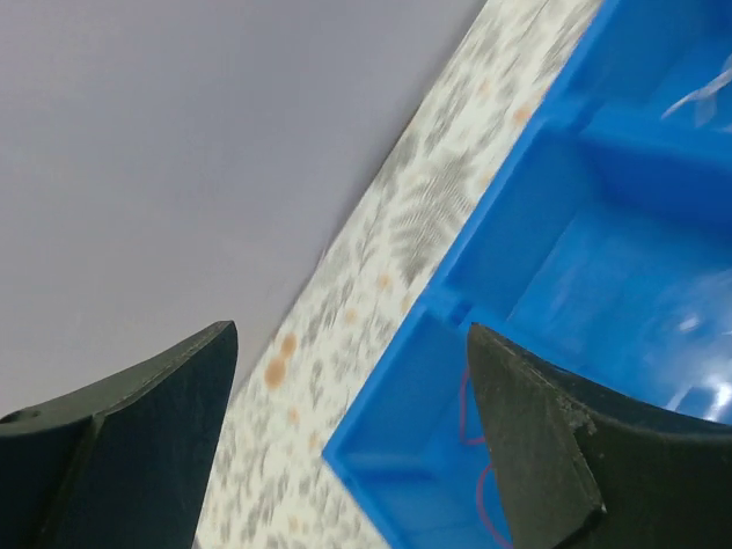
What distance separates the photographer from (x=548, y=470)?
89 mm

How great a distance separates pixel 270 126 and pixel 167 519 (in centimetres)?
43.2

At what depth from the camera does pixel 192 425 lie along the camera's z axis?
110 mm

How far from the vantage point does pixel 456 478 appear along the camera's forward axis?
38.5 centimetres

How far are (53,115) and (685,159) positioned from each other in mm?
449

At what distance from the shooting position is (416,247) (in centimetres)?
49.9

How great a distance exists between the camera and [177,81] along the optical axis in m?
0.401

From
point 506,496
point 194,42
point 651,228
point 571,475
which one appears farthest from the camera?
point 194,42

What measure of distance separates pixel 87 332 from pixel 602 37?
52.2 cm

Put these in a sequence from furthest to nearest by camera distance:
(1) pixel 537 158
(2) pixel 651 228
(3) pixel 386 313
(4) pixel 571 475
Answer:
(3) pixel 386 313 → (2) pixel 651 228 → (1) pixel 537 158 → (4) pixel 571 475

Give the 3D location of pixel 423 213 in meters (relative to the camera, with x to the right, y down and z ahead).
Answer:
(0.064, -0.068, 0.509)

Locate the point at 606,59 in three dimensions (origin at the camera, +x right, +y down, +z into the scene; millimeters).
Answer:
(172, -154, 328)

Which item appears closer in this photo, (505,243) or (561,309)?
(505,243)

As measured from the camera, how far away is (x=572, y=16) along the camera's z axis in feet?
1.525

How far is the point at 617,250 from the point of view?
364 mm

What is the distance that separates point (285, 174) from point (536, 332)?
309 mm

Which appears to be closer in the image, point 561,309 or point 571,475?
point 571,475

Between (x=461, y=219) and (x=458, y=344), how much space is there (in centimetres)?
15.3

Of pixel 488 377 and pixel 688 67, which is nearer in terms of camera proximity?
pixel 488 377

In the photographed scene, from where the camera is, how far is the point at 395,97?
548 mm

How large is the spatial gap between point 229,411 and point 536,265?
44.7cm

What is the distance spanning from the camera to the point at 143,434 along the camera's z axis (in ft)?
0.276

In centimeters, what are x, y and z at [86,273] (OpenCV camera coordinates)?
(-27.0, -0.1, 42.8)
